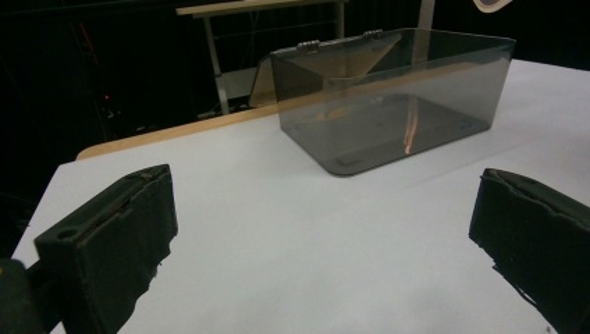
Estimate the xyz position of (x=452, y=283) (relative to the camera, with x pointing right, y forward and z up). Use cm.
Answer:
(10.0, 19.0, -7.3)

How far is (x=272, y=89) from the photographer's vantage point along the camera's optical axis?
0.472 metres

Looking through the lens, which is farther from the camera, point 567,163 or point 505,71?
point 505,71

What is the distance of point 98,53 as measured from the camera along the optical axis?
149.0 centimetres

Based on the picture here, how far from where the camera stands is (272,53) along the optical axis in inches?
14.46

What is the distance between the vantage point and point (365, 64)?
1.465 ft

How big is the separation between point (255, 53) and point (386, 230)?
1.767m

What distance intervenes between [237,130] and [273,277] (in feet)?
0.870

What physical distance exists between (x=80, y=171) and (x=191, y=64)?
1.449m

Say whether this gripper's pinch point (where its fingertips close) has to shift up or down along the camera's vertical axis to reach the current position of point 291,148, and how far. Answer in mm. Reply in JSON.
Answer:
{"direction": "up", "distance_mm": 31}

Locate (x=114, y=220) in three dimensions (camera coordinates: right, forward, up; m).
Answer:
(-0.038, 0.063, -0.011)

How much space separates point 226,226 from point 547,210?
0.226 metres

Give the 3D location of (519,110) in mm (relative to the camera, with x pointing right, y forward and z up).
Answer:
(302, 403, 77)

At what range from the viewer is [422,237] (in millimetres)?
226

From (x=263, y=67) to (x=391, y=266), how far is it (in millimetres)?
318

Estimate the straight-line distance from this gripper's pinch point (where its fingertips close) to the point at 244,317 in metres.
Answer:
0.117

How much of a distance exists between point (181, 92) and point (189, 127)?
1284 millimetres

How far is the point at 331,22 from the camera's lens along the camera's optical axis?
1892 millimetres

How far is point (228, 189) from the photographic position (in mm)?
302

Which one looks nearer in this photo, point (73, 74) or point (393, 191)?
point (393, 191)

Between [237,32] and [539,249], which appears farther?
[237,32]

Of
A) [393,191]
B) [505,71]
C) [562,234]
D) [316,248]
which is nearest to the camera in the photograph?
[562,234]

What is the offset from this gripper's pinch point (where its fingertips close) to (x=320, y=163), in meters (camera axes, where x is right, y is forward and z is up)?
(0.018, 0.208, 0.012)

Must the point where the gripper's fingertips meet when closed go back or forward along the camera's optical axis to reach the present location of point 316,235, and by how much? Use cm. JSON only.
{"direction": "forward", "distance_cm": 12.4}

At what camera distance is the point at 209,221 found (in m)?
0.263

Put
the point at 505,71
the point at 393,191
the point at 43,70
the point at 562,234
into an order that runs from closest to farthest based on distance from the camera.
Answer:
1. the point at 562,234
2. the point at 393,191
3. the point at 505,71
4. the point at 43,70

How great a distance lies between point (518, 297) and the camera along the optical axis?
179mm
